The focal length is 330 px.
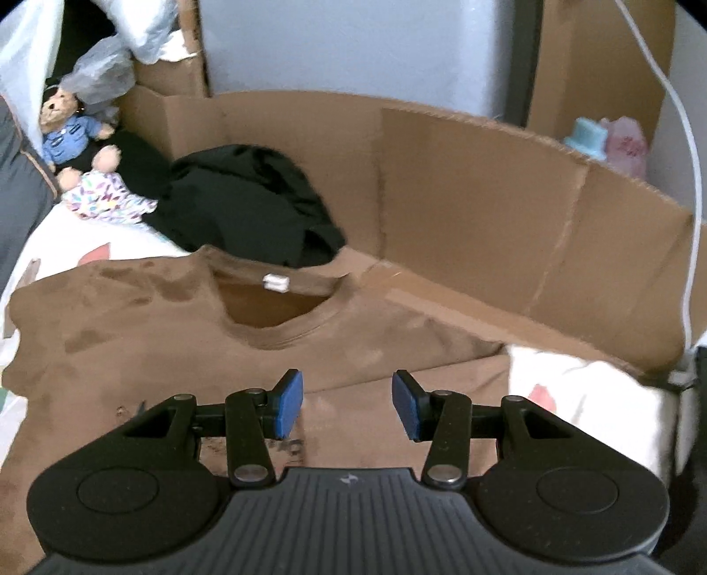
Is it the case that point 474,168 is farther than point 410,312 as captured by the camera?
No

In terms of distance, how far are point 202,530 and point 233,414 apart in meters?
0.042

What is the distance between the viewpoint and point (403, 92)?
320mm

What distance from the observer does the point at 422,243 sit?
0.409 m

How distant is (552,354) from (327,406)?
251 millimetres

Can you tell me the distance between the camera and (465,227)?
35.6cm

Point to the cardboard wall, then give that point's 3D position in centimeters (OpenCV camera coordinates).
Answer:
[486, 212], at (14.5, -9.5, 32.7)

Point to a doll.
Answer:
(68, 140)

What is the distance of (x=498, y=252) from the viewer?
351mm

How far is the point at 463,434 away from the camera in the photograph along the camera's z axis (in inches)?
2.82

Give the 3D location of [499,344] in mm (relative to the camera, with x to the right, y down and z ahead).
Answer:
(158, 47, 329)

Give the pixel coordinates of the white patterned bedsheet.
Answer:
[575,389]

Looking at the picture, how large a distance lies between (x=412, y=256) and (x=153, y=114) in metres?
0.555

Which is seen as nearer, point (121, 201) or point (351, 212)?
point (351, 212)

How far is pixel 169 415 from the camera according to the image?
0.256 ft

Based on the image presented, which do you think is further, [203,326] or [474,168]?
[203,326]

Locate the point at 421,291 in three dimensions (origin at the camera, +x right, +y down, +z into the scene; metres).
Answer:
(0.089, -0.012, 0.425)

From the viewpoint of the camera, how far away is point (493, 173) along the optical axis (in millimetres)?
291

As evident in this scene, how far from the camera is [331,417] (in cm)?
29.0

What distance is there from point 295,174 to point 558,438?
442mm
